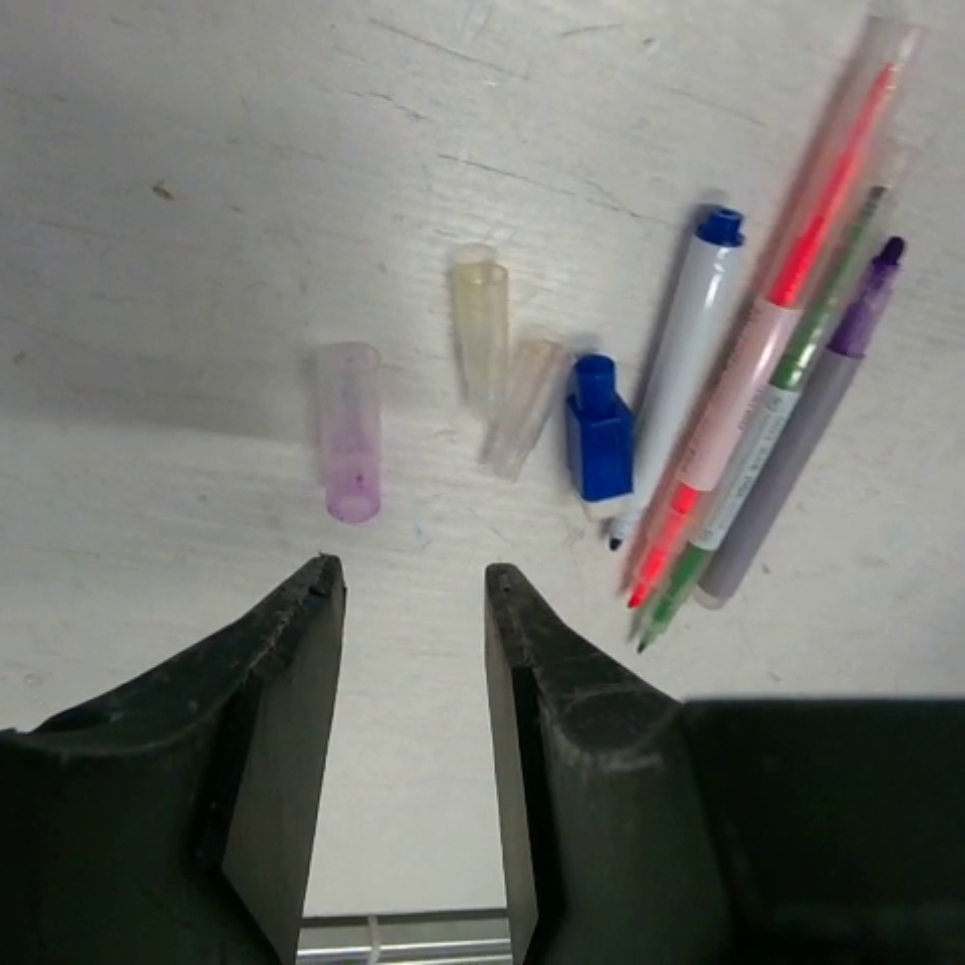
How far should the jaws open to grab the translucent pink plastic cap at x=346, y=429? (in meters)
0.013 m.
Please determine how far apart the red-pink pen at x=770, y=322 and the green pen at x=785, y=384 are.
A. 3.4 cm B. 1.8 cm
B. 1.8 cm
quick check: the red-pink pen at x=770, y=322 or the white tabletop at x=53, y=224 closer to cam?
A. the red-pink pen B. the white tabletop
B. the white tabletop
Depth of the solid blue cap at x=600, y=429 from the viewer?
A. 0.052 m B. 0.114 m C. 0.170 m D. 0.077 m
C. 0.170 m
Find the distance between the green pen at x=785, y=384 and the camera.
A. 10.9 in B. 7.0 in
B. 7.0 in
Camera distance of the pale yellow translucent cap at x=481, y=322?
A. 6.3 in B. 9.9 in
A. 6.3 in
